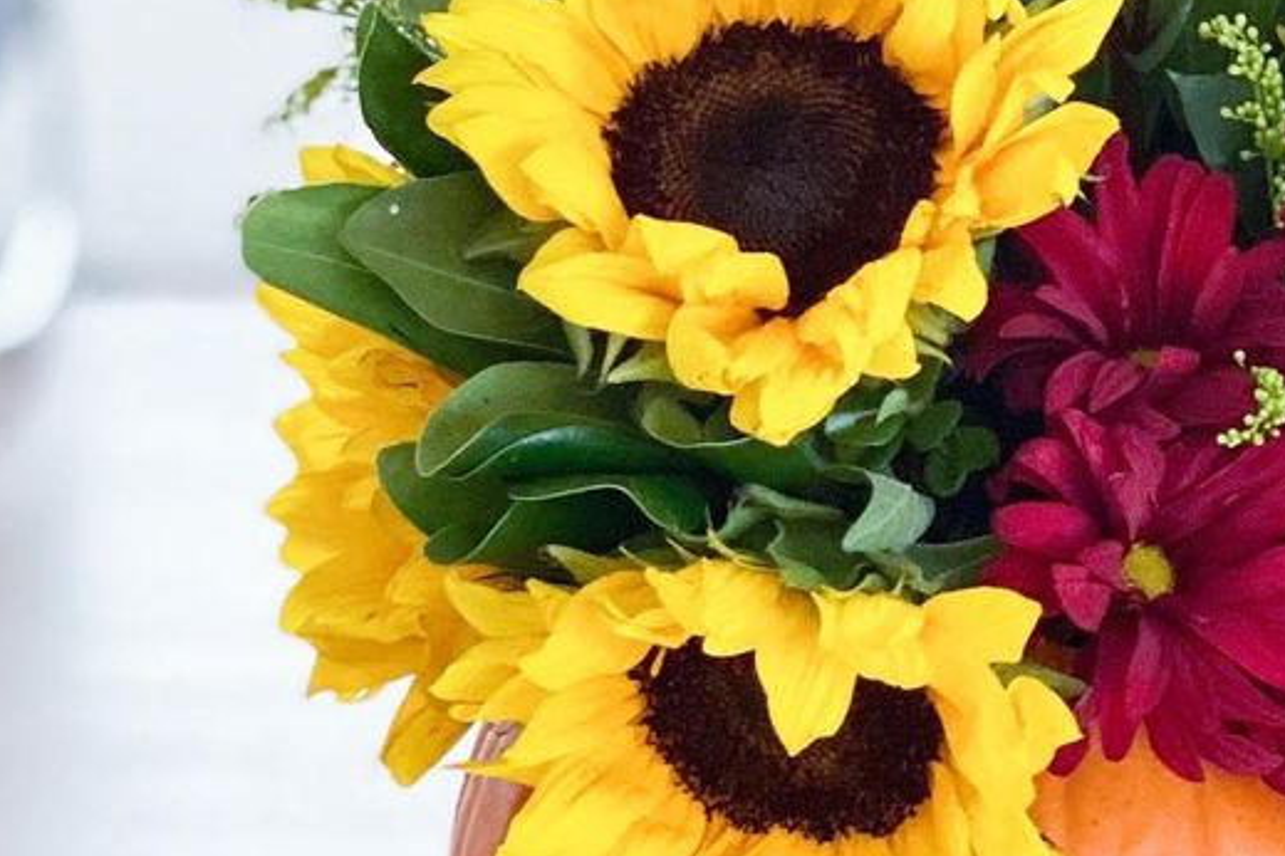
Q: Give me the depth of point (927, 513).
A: 0.916m
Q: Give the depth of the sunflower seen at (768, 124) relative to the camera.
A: 0.913m
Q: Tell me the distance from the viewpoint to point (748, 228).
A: 0.905m
